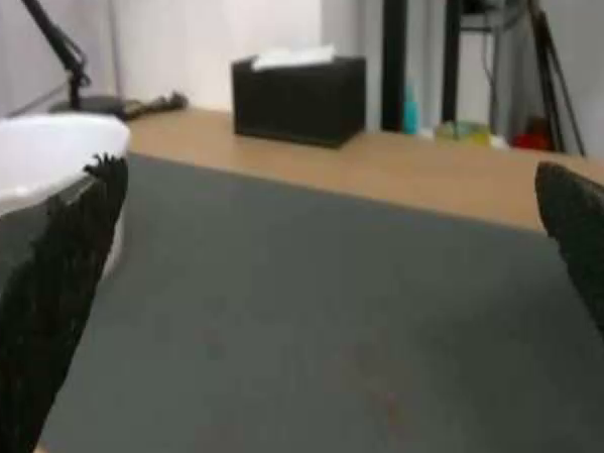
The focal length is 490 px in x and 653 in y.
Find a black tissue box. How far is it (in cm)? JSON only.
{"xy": [310, 105], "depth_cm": 77.7}
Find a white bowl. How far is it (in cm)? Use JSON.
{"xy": [27, 157], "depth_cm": 53.5}
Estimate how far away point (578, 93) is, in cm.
280.8
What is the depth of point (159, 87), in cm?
110.1
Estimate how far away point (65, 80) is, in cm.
119.3
